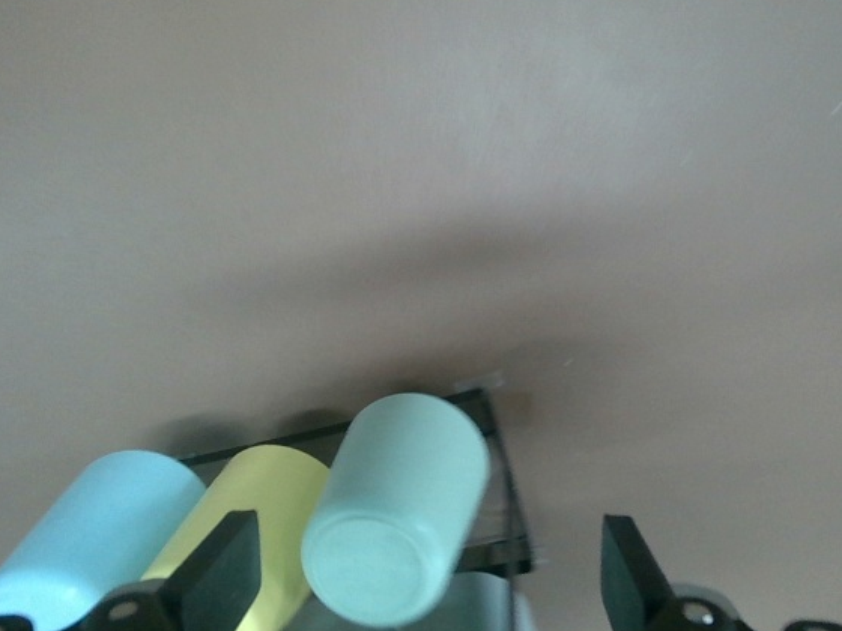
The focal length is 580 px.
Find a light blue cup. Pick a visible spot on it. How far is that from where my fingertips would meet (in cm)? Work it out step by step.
Where the fingertips would meet: at (436, 528), depth ≈ 16.4 cm
Light blue cup: at (385, 535), depth ≈ 22.0 cm
Ahead = object depth - fingertip depth = 22.0 - 16.4 = 5.6 cm
Right of the fingertips ≈ -2.3 cm
Down from the fingertips ≈ 2.3 cm
Straight-line distance = √(ahead² + right² + down²) = √(5.6² + (-2.3)² + 2.3²) = 6.5 cm
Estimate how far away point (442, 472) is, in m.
0.250
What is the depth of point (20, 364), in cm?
37.5
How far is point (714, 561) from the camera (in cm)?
39.5
